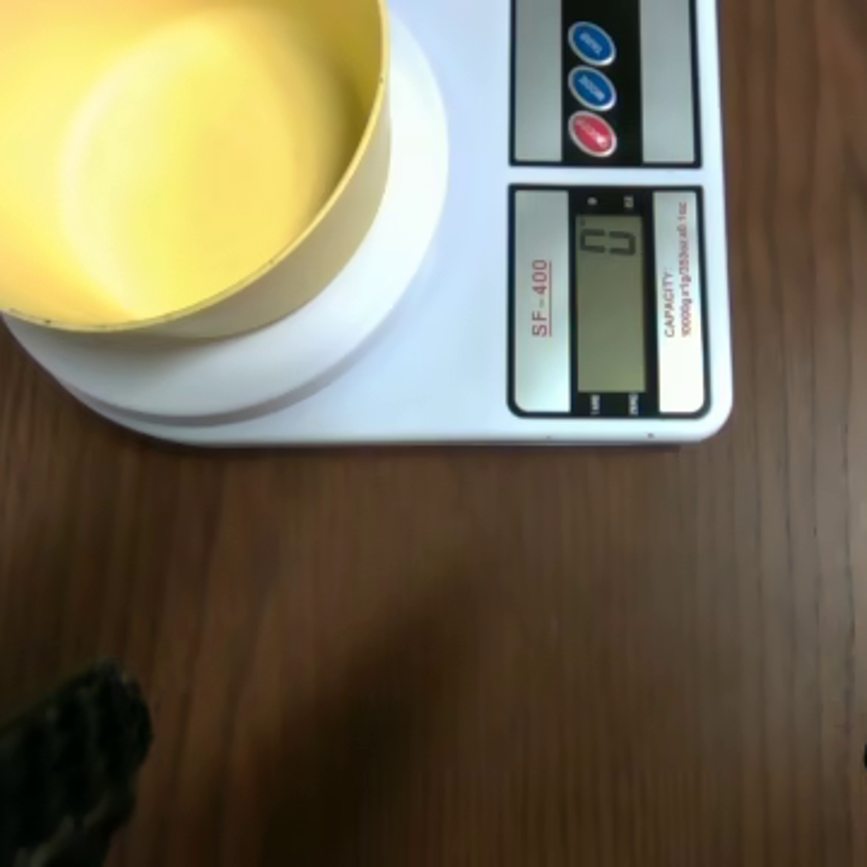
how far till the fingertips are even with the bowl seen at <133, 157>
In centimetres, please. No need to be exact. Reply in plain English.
Projected onto the approach axis, the distance from the fingertips to the bowl seen at <133, 157> comes to 16 cm.
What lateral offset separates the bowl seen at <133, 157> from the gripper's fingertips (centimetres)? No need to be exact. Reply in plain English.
The lateral offset of the bowl seen at <133, 157> from the gripper fingertips is 11 cm to the left.
